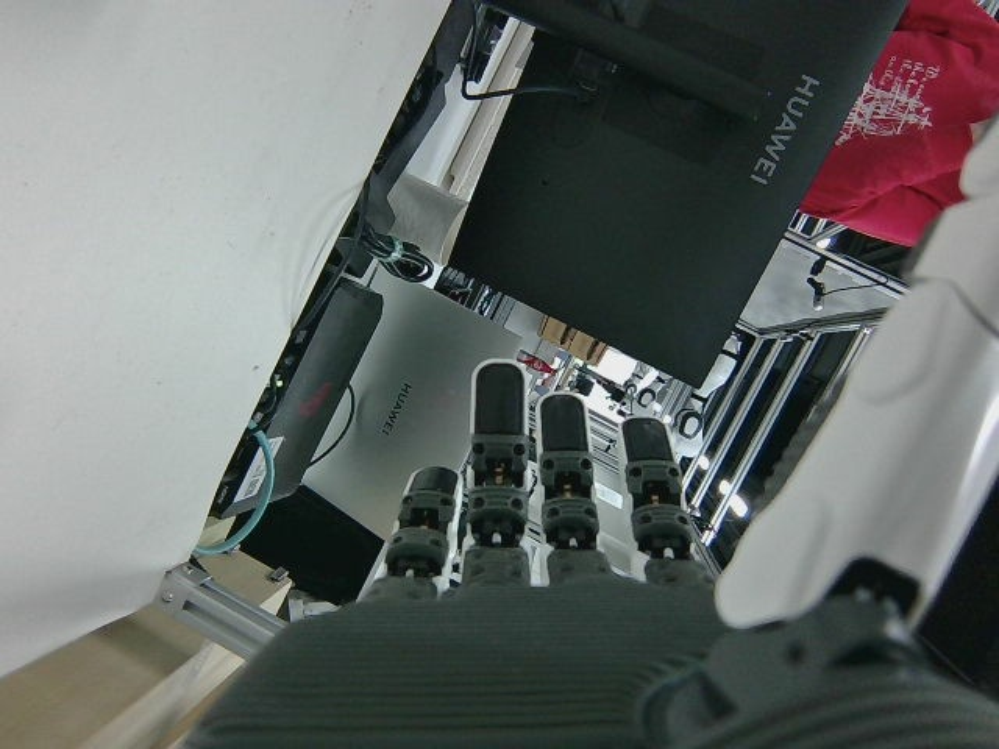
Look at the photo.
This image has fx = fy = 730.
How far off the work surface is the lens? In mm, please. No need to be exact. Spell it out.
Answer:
Two hundred thirty millimetres.
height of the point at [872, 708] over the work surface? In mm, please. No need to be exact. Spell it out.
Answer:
Two hundred sixty-six millimetres.
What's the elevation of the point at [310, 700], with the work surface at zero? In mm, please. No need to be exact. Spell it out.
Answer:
Two hundred eighteen millimetres.
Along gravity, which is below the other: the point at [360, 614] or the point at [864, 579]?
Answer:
The point at [360, 614].
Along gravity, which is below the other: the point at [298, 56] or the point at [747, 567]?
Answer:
The point at [298, 56].
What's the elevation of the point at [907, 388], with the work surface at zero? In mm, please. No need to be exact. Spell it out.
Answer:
Two hundred fifty-eight millimetres.
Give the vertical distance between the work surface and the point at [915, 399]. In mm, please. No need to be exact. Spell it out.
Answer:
Two hundred fifty-nine millimetres.
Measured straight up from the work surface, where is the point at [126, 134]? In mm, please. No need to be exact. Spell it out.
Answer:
Zero millimetres.
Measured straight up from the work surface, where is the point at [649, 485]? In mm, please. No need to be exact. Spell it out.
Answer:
Two hundred fifty-eight millimetres.
